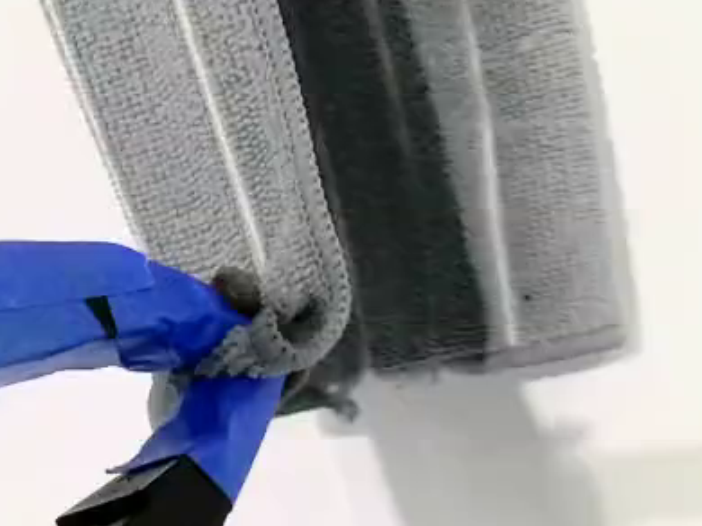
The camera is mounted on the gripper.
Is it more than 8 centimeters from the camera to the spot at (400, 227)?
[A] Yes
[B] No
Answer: A
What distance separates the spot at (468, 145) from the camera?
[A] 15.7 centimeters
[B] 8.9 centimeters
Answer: A
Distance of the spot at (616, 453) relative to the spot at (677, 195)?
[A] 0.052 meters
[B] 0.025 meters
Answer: A
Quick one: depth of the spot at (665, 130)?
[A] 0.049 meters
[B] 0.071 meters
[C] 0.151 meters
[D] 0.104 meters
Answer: C
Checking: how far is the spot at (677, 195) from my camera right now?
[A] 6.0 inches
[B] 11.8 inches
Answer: A
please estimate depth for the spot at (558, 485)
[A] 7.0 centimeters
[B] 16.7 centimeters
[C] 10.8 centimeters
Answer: B
